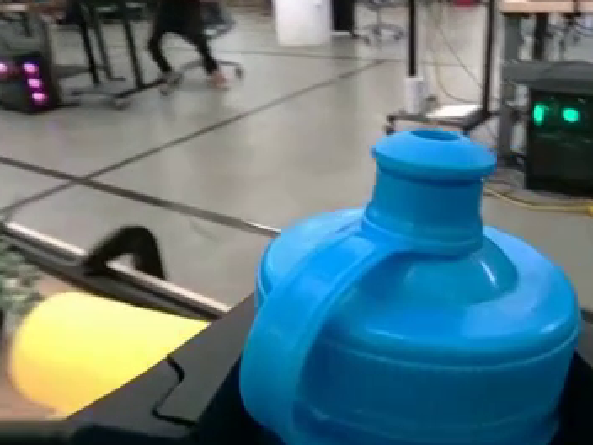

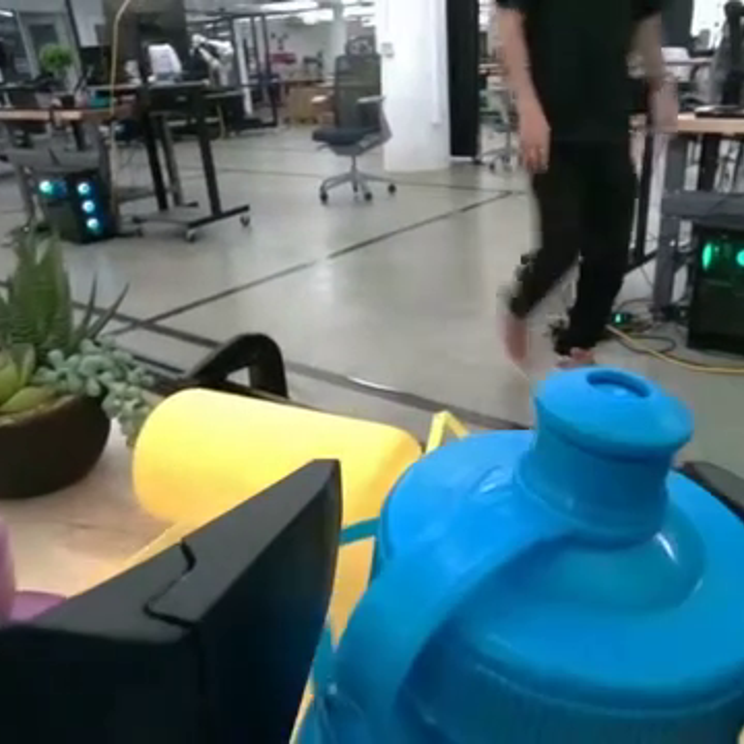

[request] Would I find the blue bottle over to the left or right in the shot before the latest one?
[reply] right
